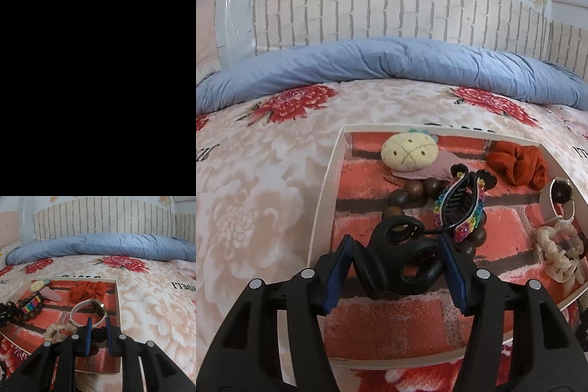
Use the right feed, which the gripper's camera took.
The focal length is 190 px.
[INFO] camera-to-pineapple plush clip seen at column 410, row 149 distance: 17 cm
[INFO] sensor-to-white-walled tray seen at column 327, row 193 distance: 15 cm
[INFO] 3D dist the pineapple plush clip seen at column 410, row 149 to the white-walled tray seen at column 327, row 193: 9 cm
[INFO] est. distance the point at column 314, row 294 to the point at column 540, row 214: 24 cm
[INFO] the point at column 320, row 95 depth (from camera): 41 cm
